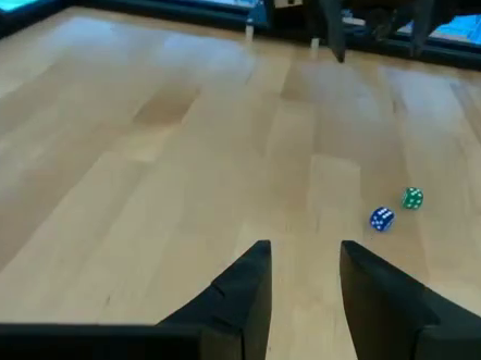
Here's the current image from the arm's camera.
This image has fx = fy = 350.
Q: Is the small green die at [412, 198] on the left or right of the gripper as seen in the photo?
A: Right!
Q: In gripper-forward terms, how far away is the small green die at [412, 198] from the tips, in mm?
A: 203 mm or so.
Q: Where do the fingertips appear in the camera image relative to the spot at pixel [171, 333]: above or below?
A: The fingertips appear above the spot at pixel [171, 333] in the camera image.
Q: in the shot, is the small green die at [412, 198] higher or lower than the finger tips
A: The small green die at [412, 198] is higher in the shot.
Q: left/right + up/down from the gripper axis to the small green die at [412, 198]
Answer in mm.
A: Go 119 mm to the right and 57 mm down.
